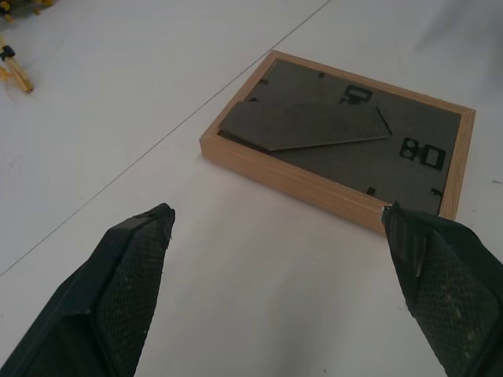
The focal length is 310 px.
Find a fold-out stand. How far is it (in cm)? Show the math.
Pixel: (306, 126)
Endpoints: (220, 124), (390, 131)
Span in the image = √((390 − 220)² + (131 − 124)²) = 170 px
Physical span ≈ 12.1 cm
Depth = focal length × physical span / span in the image = 310 × 12.1 / 170 = 22.1 cm
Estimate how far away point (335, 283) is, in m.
0.193
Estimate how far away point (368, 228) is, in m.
0.206
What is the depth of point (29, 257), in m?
0.208
